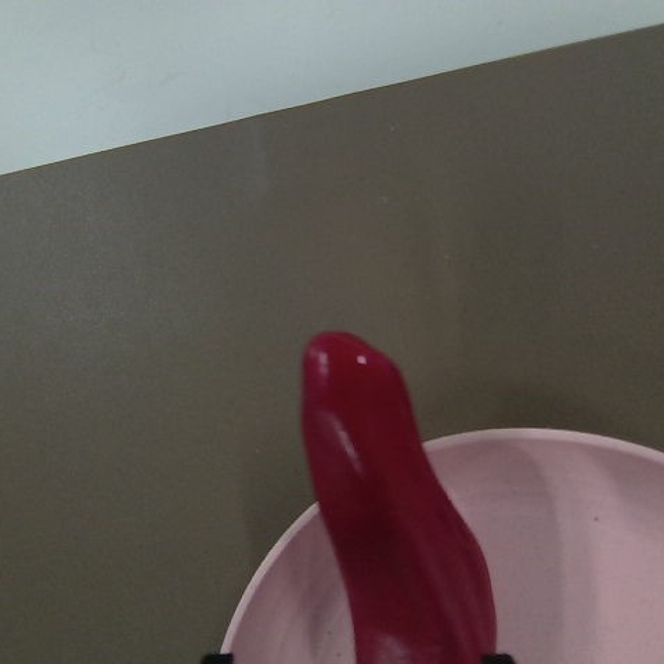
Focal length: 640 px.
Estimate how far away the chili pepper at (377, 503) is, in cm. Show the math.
True size ≈ 3.5 cm
Opposite edges: (322, 517), (442, 488)
Apparent size = √((442 - 322)² + (517 - 488)²) = 123 px
Distance from the camera = focal length · true size / apparent size = 640 · 3.5 / 123 = 18.2 cm
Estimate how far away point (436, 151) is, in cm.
24.3
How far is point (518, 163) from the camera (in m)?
0.23
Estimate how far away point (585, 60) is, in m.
0.23
